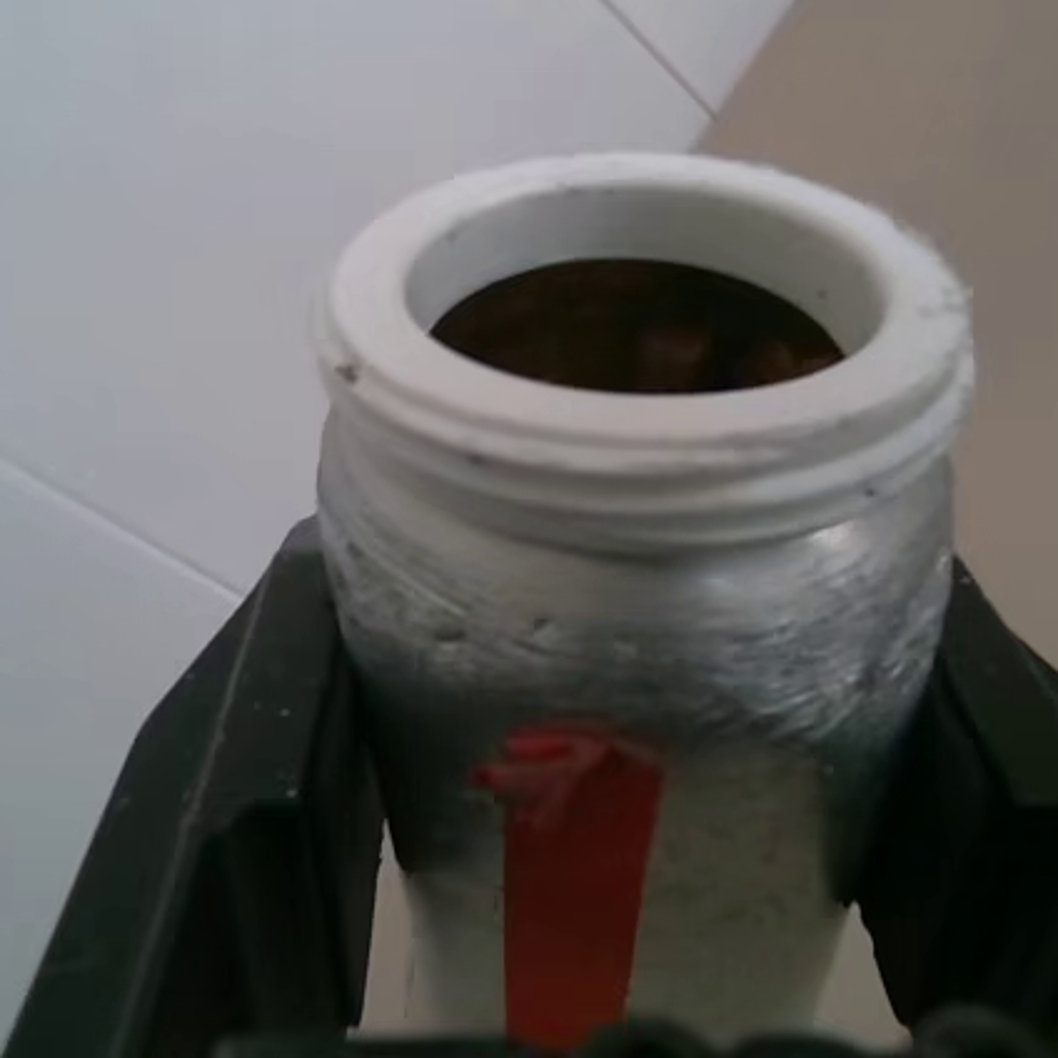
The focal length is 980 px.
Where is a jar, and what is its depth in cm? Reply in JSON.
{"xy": [662, 597], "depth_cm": 5.5}
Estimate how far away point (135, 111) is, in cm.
50.8
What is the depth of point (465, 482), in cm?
5.5
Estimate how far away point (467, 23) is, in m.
0.558
